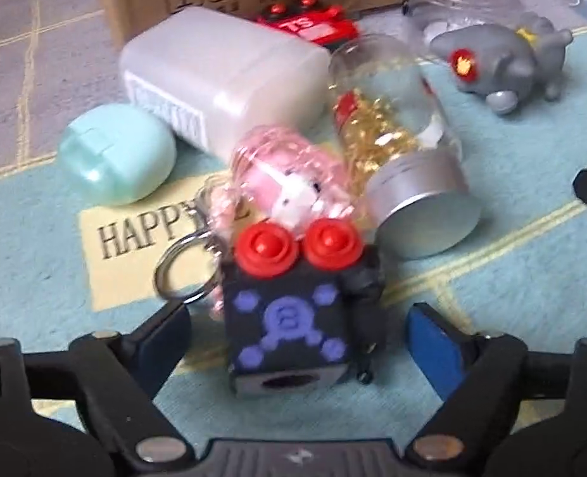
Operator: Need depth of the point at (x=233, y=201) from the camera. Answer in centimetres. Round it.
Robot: That's 18 centimetres.
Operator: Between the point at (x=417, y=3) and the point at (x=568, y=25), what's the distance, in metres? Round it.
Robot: roughly 0.16 metres
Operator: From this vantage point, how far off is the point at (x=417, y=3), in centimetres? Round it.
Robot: Estimated at 25 centimetres.
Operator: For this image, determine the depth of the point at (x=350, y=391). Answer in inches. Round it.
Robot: About 6 inches from the camera.
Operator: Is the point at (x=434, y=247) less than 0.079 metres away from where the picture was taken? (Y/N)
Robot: N
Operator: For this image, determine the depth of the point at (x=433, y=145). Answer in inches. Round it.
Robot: Depth: 7 inches.
